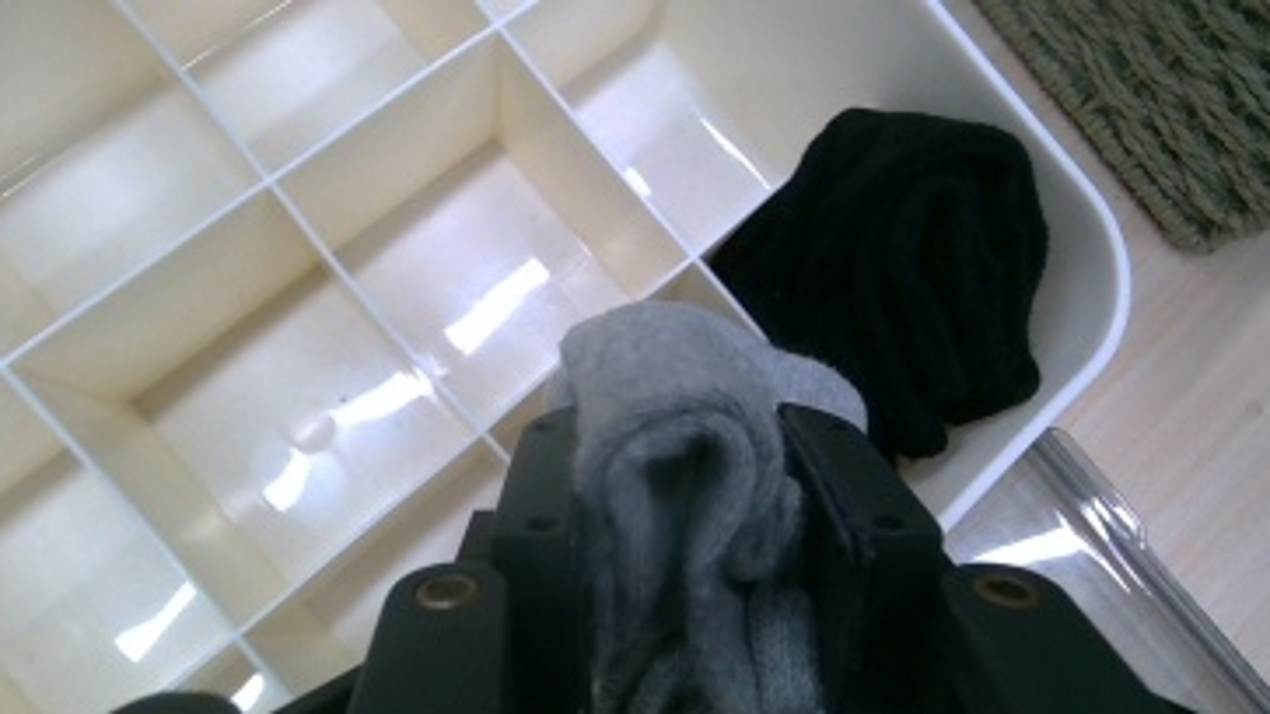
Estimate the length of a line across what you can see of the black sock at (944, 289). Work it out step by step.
Physical size ≈ 6.6 cm
Edge pixels: (809, 151), (1039, 387)
Apparent size = sqrt((1039 - 809)^2 + (387 - 151)^2) = 330 px
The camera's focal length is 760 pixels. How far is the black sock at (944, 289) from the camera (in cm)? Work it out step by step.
Distance from the camera = focal length * physical size / apparent size = 760 * 6.6 / 330 = 15.2 cm
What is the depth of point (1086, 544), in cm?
22.2
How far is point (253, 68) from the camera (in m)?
0.192
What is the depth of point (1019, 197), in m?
0.146
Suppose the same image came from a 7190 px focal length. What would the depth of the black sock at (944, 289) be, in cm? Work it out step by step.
Distance from the camera = focal length * physical size / apparent size = 7190 * 6.6 / 330 = 143.8 cm
